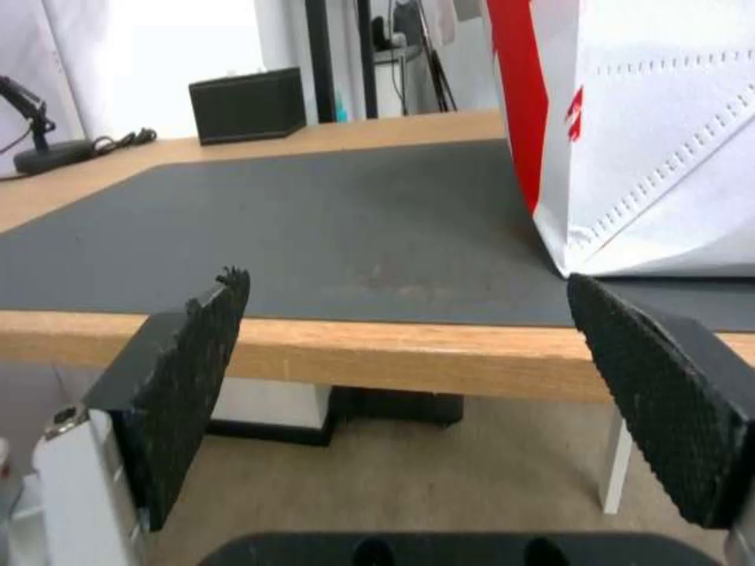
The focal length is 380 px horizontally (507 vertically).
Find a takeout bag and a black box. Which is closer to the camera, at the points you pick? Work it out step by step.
Takeout bag: at (627, 97), depth ≈ 22.0 cm
Black box: at (250, 107), depth ≈ 77.5 cm
Depths: 22.0 < 77.5
Closer: takeout bag
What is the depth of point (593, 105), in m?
0.227
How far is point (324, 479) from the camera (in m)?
1.148
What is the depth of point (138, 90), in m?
0.945
